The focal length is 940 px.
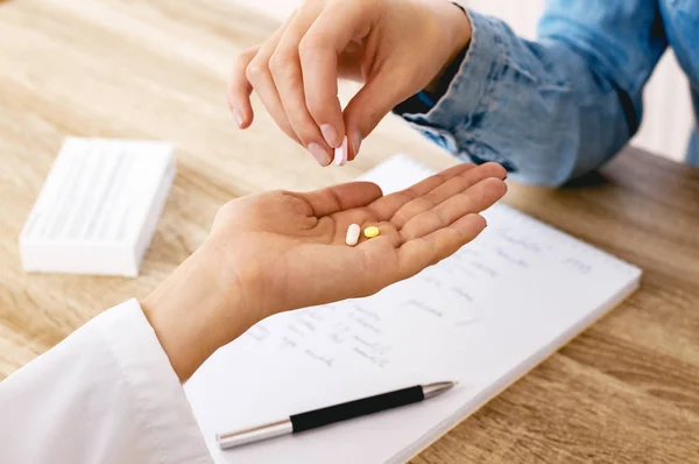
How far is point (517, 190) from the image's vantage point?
1014mm

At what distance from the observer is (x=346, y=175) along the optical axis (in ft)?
3.36

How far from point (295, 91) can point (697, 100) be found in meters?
0.61

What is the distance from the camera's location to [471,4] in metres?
1.90

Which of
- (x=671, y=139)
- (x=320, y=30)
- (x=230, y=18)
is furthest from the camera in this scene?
(x=671, y=139)

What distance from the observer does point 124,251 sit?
0.87m

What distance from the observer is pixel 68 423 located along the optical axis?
0.64 meters

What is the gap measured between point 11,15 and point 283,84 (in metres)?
0.74

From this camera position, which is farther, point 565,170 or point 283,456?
point 565,170

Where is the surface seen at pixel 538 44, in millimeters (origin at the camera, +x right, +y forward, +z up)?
(204, 1016, 202)

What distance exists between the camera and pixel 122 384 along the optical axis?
2.12ft

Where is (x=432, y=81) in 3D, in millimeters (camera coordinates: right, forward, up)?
(81, 919, 147)

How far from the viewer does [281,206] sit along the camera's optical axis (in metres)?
0.77

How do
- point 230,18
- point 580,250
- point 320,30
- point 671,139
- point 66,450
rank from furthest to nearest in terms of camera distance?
point 671,139 → point 230,18 → point 580,250 → point 320,30 → point 66,450

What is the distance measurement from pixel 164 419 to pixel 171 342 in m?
0.05

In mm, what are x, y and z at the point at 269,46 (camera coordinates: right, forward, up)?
(-68, 804, 159)

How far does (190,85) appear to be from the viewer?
3.87 feet

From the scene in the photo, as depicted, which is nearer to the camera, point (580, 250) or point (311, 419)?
point (311, 419)

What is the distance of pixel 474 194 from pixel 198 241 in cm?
30

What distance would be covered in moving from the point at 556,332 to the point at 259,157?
1.35 feet

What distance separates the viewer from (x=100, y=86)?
1180 mm

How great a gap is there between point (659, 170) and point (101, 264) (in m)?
0.60
